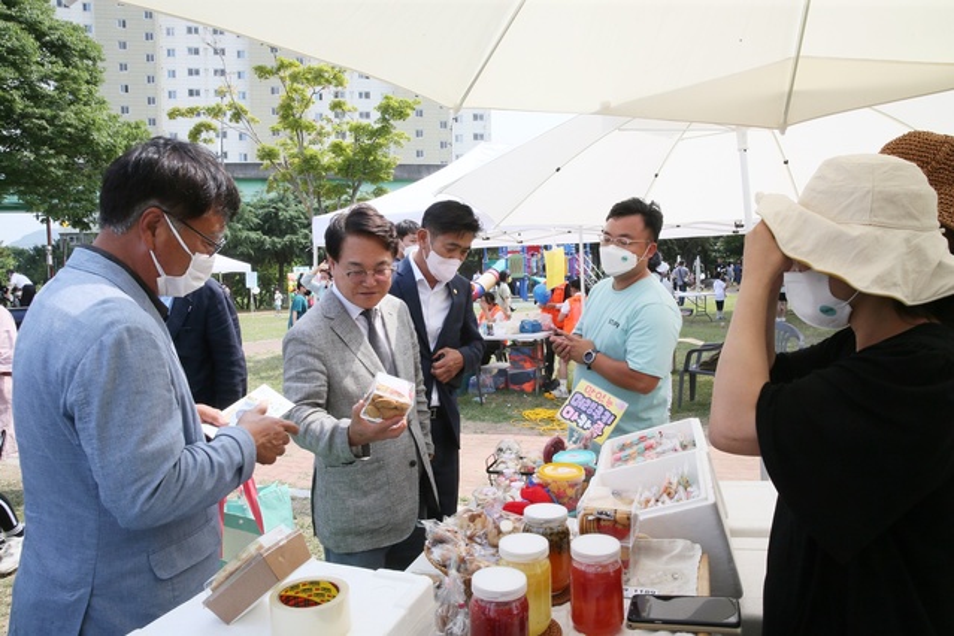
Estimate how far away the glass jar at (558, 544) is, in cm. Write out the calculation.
Opposite edges: (554, 502), (554, 601)
True size ≈ 25.8 cm
Size in the image = 601 - 502 = 99 px
Focal length ≈ 600 px
Distance = focal length * true size / size in the image = 600 * 25.8 / 99 = 156.4 cm
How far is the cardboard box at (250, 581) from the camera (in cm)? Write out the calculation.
Opposite edges: (209, 609), (301, 532)
True size ≈ 24.8 cm
Size in the image = sqrt((301 - 209)^2 + (609 - 532)^2) = 120 px
Distance = focal length * true size / size in the image = 600 * 24.8 / 120 = 124.0 cm
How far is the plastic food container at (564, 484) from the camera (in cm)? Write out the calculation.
Opposite edges: (536, 477), (585, 477)
True size ≈ 17.2 cm
Size in the image = 585 - 536 = 49 px
Distance = focal length * true size / size in the image = 600 * 17.2 / 49 = 210.6 cm
